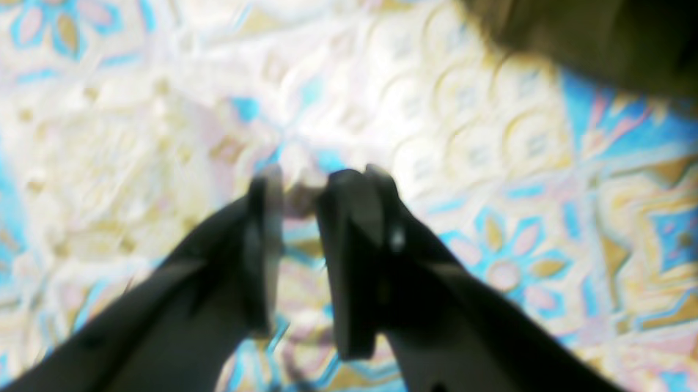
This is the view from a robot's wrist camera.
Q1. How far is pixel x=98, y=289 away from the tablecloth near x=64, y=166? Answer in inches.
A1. 2.6 in

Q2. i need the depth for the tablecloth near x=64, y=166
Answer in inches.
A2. Looks like 7.6 in.

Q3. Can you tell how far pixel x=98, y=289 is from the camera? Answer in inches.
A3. About 7.8 in.

